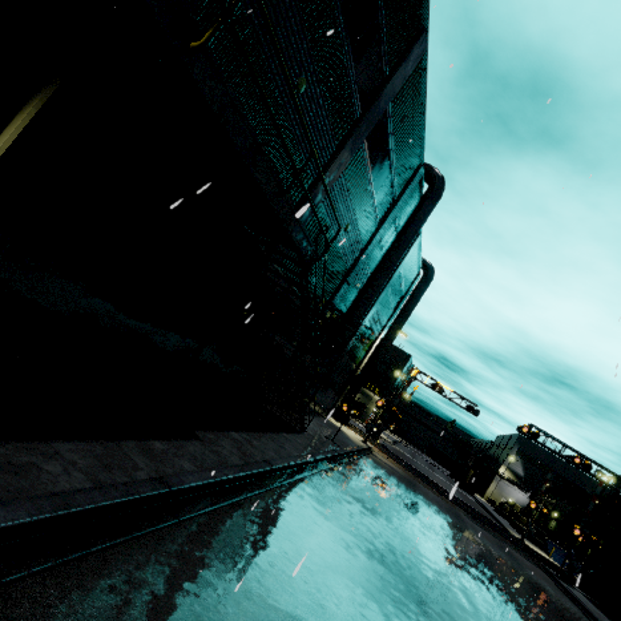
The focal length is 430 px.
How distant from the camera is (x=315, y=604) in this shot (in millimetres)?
6448

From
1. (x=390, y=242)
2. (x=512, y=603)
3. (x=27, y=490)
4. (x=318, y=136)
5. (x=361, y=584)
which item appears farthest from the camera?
(x=390, y=242)

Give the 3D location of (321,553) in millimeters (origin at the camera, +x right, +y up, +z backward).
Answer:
(234, -4859, -8417)

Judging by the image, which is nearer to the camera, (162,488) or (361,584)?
(162,488)

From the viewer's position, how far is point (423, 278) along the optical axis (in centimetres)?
3635

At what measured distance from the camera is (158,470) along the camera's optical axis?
6913mm

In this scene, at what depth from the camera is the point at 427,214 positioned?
23539 millimetres

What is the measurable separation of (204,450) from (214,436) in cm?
141

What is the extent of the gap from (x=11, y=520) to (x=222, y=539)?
11.1ft

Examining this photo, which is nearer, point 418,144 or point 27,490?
point 27,490

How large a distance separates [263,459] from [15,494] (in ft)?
24.4

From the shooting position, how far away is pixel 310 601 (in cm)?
643

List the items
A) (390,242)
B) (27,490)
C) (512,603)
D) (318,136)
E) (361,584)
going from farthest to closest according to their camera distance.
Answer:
(390,242) → (512,603) → (318,136) → (361,584) → (27,490)

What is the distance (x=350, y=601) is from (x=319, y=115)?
480 inches

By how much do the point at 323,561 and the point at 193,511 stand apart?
3.02 meters

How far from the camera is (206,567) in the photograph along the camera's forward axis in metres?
5.68

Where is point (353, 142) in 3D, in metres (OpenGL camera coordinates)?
(1.52, 5.86, -14.89)

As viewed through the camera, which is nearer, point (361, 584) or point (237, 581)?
point (237, 581)

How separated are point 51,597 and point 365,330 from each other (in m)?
28.8

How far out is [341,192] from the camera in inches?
652

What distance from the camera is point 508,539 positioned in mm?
32718

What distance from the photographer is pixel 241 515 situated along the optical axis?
7.88 m

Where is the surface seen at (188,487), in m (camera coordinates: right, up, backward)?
(-1.97, -2.87, -6.96)
